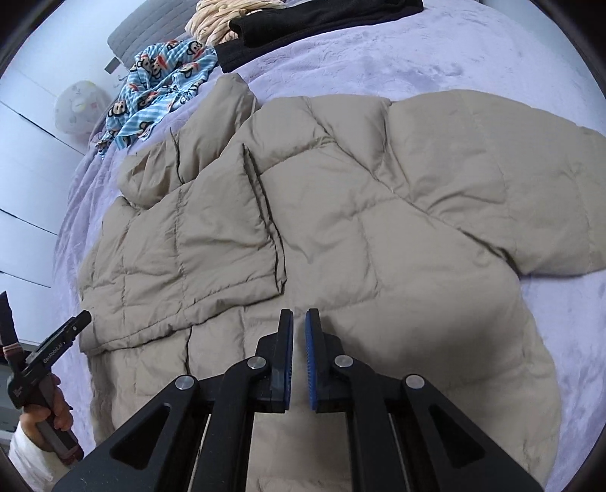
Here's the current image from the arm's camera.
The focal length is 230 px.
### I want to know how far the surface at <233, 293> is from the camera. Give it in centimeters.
14.8 centimeters.

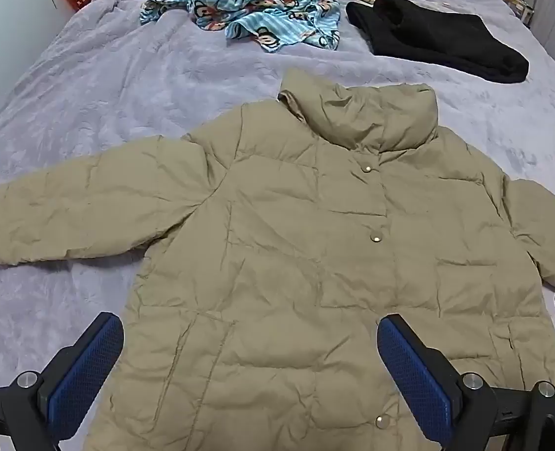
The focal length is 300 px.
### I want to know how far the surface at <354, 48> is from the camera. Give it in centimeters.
52.6 centimeters.

